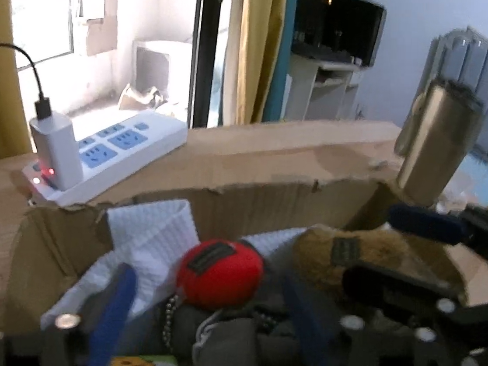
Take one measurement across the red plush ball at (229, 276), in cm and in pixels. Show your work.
Real span ~ 4.6 cm
Edge pixels: (177, 270), (261, 280)
Apparent span = sqrt((261 - 177)**2 + (280 - 270)**2) = 85 px
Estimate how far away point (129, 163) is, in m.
0.26
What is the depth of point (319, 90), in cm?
128.2
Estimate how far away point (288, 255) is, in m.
0.17
